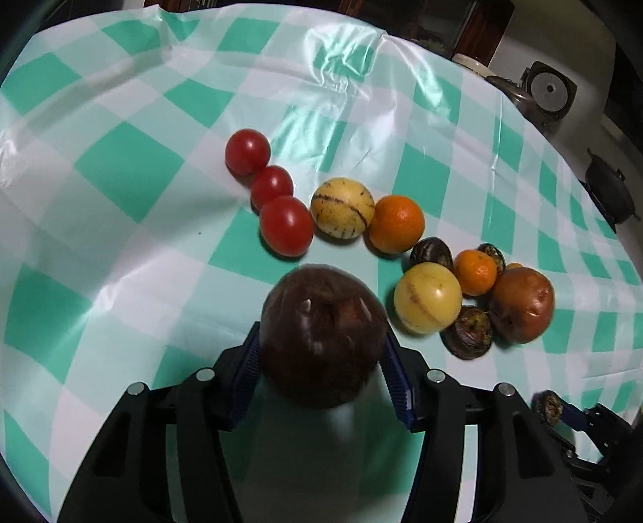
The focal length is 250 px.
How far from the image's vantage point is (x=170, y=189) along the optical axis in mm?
125

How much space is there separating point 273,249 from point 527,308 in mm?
188

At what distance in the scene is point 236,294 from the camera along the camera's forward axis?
0.452ft

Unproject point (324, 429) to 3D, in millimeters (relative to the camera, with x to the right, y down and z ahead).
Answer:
(1, 81, 105)

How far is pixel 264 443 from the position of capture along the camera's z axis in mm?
93

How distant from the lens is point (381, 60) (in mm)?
190

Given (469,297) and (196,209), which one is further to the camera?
(469,297)

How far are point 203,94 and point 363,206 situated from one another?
7.24 inches

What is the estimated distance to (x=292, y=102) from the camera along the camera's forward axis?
7.51 inches

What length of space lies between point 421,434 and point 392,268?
122 millimetres

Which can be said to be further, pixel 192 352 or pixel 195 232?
pixel 195 232

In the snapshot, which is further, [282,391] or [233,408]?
[282,391]

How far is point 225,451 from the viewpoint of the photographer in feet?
0.279

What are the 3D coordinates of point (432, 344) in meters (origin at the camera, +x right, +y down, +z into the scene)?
(0.076, 0.053, 0.153)

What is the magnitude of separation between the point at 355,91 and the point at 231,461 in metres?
0.293

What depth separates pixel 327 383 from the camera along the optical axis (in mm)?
84

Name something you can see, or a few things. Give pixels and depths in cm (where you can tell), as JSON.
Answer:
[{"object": "small orange fruit", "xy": [513, 266]}, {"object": "big dark-red fruit", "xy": [322, 334], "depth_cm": 8.2}, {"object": "large brown fruit", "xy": [523, 304], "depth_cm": 13.7}, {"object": "mandarin", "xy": [476, 272], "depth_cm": 17.0}, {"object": "dark fruit", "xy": [492, 254]}]

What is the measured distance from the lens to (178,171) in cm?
12.8
